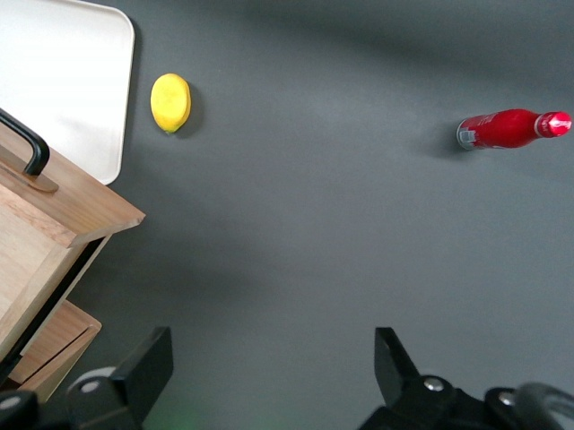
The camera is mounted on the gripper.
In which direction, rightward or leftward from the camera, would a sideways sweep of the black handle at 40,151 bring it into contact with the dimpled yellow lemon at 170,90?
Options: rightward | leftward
rightward
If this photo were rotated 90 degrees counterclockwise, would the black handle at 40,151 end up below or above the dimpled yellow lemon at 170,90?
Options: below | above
below
